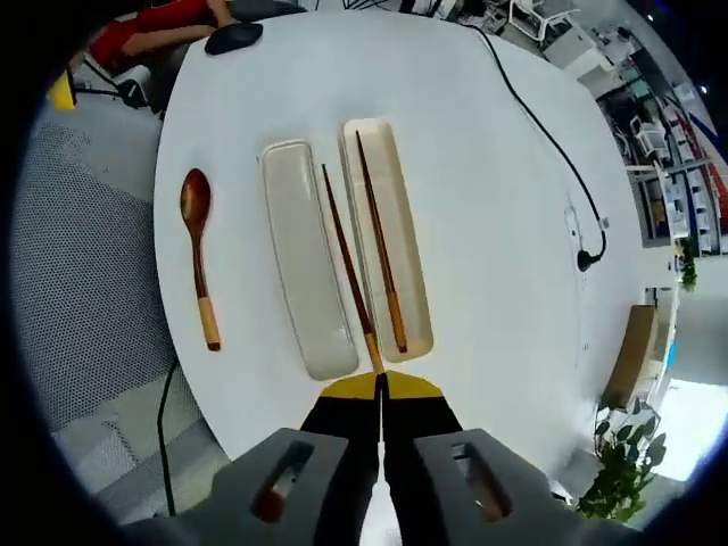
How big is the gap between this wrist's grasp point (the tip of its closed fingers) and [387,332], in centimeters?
10.2

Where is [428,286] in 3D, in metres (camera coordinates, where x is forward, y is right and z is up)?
(0.243, 0.054, -0.020)

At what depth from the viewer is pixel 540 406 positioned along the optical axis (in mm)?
284

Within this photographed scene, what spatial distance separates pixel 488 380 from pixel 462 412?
0.172 ft

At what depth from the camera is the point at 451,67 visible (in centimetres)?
27.5

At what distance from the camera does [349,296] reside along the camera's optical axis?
0.741ft

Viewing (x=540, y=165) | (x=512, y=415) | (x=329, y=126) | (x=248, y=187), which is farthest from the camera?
(x=540, y=165)

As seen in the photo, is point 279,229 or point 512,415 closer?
point 279,229

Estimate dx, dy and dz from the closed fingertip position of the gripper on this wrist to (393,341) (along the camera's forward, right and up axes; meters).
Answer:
(0.102, 0.006, -0.019)

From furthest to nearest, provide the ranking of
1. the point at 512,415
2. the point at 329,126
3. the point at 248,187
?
the point at 512,415 > the point at 329,126 > the point at 248,187

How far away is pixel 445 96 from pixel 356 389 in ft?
1.163

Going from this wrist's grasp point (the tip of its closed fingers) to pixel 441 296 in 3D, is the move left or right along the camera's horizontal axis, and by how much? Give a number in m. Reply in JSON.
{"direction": "right", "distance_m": 0.058}

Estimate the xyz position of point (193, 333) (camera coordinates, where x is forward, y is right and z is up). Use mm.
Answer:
(190, -189, -70)

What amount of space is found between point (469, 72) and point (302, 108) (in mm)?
288

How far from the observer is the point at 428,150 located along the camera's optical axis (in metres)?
0.253

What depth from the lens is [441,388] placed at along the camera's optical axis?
244 mm

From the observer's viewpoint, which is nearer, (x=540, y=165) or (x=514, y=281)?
(x=514, y=281)

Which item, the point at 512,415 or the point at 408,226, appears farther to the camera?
the point at 512,415

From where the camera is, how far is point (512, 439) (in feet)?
0.888

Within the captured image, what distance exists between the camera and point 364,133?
0.222 meters

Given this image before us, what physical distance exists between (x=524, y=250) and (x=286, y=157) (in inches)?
12.24

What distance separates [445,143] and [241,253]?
10.20 inches

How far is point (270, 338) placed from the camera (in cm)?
20.8

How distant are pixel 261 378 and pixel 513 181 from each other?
39.1 cm

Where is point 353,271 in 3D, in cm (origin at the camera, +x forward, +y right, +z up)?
(22.8, -2.1, -0.5)

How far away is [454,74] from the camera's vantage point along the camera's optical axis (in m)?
0.275

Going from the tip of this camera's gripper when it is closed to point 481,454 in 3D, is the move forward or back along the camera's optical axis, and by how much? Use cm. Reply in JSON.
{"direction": "back", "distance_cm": 7.9}
